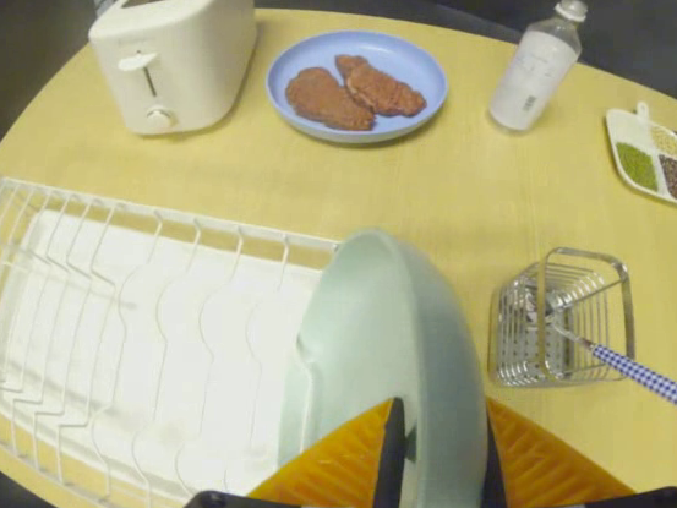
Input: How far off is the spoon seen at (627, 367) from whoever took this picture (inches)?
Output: 7.5 inches.
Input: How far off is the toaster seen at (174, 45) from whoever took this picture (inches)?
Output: 10.9 inches.
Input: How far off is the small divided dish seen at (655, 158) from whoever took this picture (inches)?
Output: 15.3 inches.
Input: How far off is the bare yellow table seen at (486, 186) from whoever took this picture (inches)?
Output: 14.9 inches.
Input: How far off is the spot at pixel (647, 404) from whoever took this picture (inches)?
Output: 10.9 inches.
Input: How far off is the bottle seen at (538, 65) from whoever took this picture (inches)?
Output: 12.3 inches.
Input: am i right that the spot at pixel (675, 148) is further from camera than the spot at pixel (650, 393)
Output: Yes.
